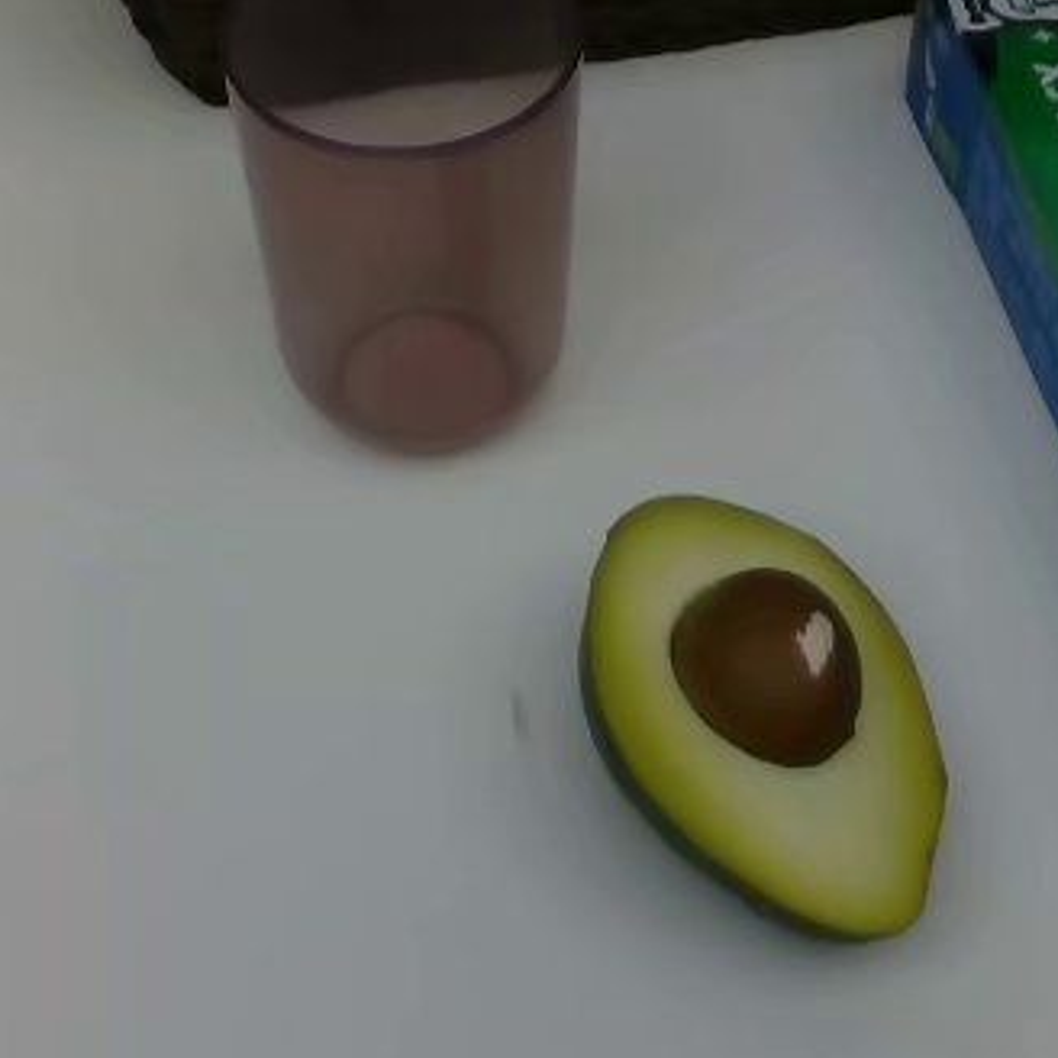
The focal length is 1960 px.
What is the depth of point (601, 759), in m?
0.375
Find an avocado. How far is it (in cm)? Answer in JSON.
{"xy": [753, 685], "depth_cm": 34.7}
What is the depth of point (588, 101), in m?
0.492
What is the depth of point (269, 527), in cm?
41.5
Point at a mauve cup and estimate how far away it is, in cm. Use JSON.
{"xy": [401, 46], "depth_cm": 38.4}
